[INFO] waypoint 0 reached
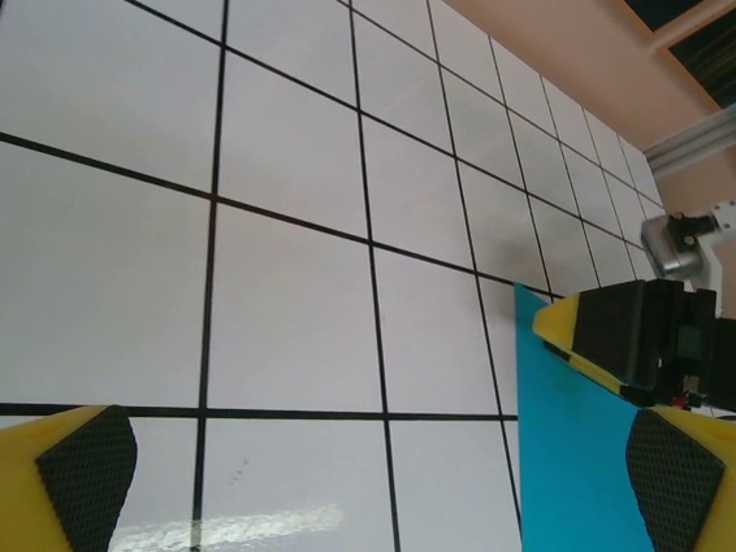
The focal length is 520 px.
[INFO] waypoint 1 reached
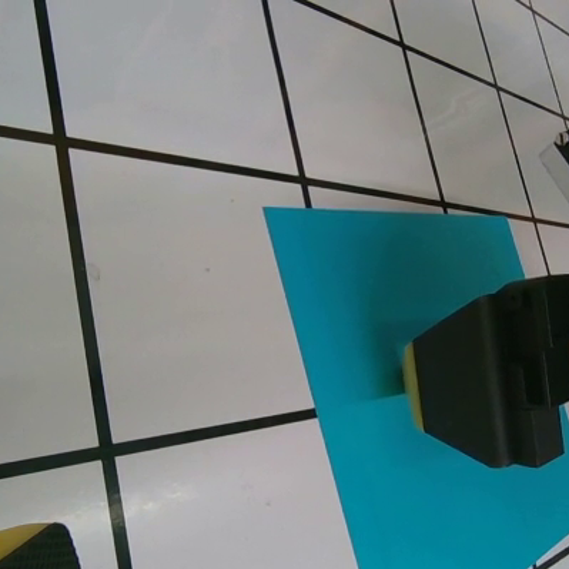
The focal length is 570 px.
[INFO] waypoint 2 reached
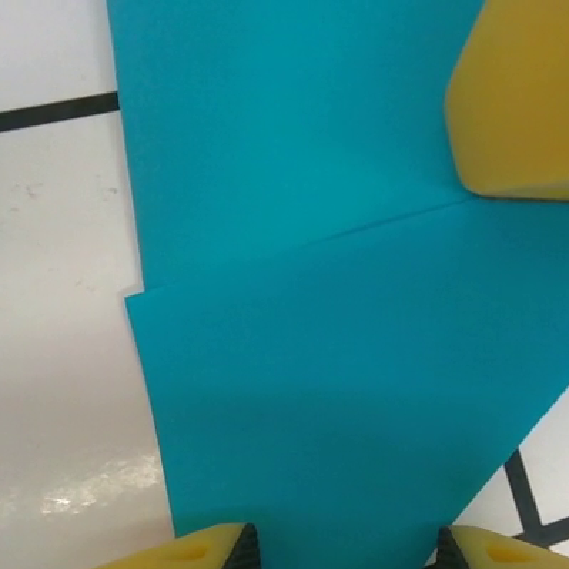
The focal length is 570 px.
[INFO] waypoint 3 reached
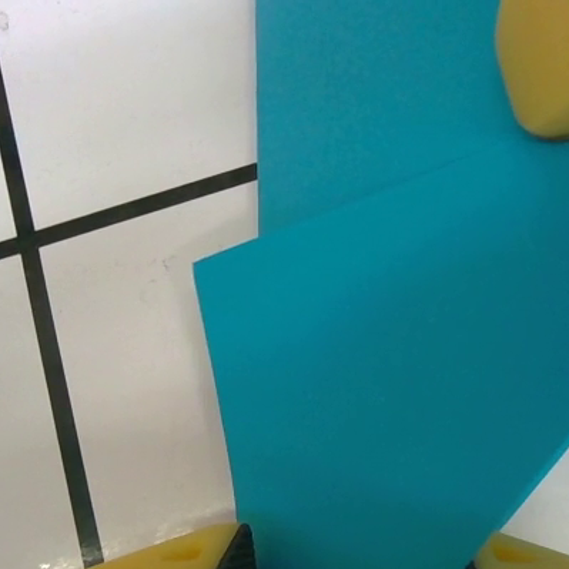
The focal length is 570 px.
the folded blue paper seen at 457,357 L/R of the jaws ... right
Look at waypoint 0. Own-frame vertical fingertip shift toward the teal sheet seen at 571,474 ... down
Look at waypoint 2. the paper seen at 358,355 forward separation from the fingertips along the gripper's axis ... 1 in
